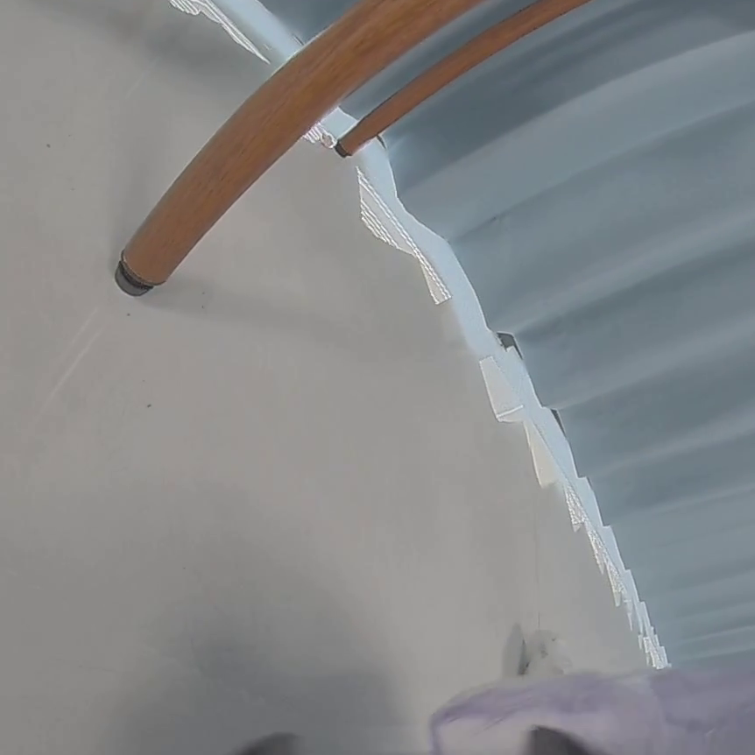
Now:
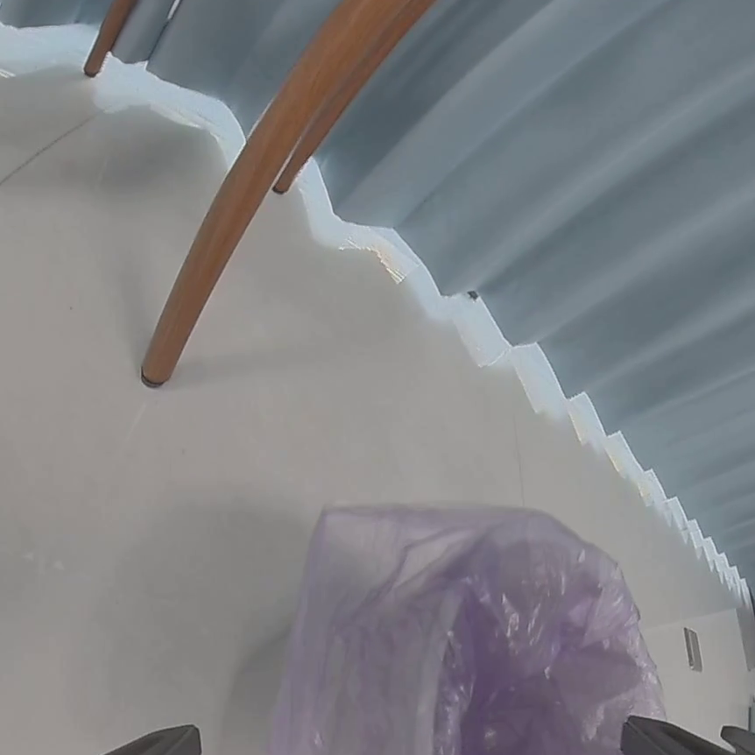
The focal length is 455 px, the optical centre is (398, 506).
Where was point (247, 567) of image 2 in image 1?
[210, 626]
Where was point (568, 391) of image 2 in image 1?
[579, 470]
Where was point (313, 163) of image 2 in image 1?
[388, 137]
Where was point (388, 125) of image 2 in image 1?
[487, 119]
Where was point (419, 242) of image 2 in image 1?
[475, 263]
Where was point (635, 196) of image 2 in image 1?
[708, 278]
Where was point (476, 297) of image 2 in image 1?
[512, 343]
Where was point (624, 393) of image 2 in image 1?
[629, 485]
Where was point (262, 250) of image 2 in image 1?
[311, 198]
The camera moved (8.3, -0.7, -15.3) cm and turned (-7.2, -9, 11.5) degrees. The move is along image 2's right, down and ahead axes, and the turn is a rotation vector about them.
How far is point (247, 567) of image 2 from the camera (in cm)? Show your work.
Match in image 1: (210, 626)
Lens distortion: too large to triangulate
Depth ≈ 37.5 cm
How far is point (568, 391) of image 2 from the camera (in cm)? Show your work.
Match in image 1: (579, 470)
Lens distortion: too large to triangulate
Depth ≈ 92.4 cm
